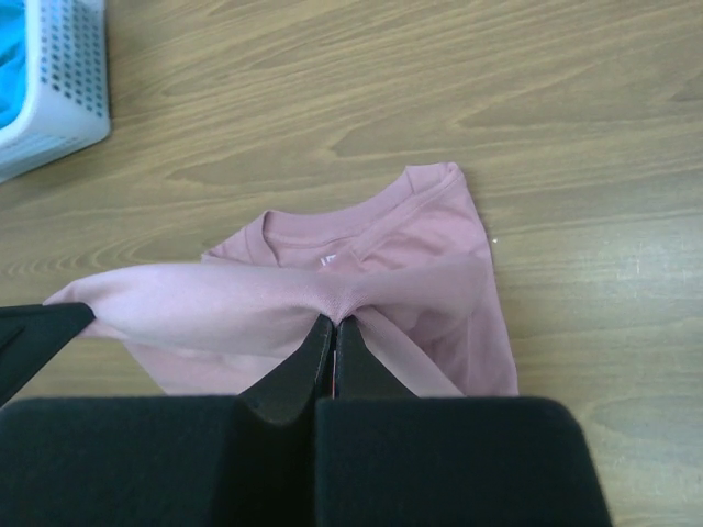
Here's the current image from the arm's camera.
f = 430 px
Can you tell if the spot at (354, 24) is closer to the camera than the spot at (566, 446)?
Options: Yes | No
No

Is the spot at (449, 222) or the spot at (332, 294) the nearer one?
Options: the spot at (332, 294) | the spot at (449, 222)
the spot at (332, 294)

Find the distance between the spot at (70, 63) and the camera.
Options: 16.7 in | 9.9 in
16.7 in

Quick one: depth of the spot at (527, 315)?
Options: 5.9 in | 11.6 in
11.6 in

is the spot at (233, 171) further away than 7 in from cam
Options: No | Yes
Yes

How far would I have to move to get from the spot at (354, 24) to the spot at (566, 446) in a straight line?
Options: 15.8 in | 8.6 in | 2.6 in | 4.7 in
15.8 in

